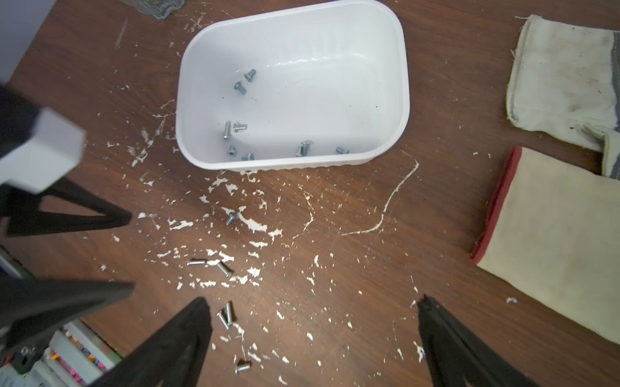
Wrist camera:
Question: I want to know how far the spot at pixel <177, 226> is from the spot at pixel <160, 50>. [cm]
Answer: 25.9 centimetres.

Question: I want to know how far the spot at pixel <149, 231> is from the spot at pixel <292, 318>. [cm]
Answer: 22.4 centimetres.

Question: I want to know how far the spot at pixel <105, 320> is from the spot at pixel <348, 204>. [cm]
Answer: 35.3 centimetres.

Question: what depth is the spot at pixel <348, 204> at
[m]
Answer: 0.262 metres.

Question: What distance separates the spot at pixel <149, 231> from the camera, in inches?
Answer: 11.8 inches.

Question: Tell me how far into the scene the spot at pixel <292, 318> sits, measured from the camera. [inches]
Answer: 10.0 inches.

